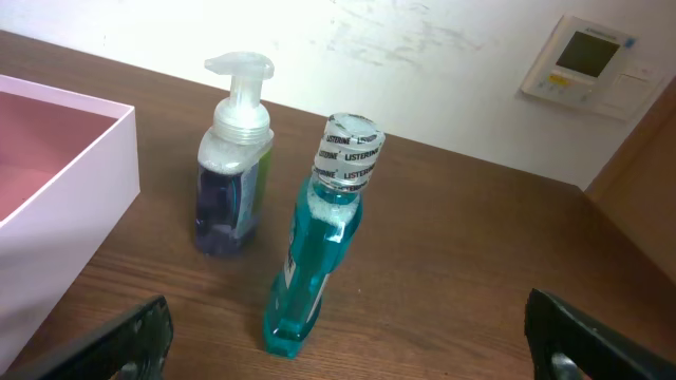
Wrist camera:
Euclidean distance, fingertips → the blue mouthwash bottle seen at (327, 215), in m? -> approx. 0.091 m
